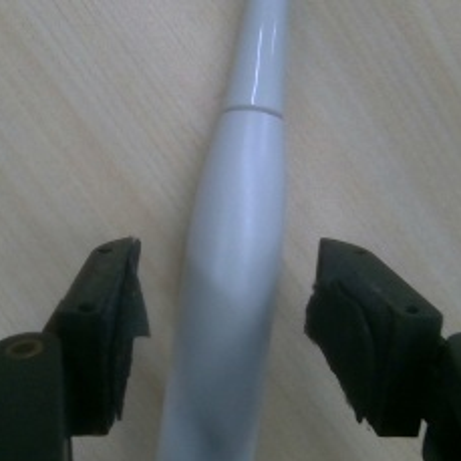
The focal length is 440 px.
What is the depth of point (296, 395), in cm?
12.9
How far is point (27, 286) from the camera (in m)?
0.123
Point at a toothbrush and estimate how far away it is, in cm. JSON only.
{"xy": [232, 258], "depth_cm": 10.5}
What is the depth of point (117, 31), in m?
0.122
